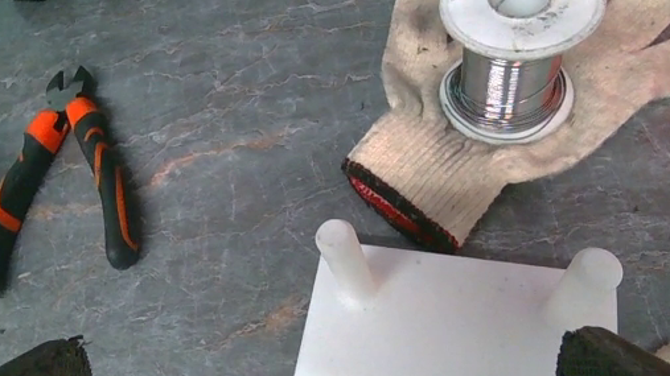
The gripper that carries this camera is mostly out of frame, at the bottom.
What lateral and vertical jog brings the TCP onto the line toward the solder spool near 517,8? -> Right by 8.3 cm / up by 4.3 cm
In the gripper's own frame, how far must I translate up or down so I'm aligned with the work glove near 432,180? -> Down by 3.2 cm
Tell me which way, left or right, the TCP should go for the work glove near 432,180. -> Right
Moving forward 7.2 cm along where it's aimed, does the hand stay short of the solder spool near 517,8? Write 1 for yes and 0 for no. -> 1
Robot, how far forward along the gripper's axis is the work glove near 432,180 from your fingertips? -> Roughly 14.2 cm
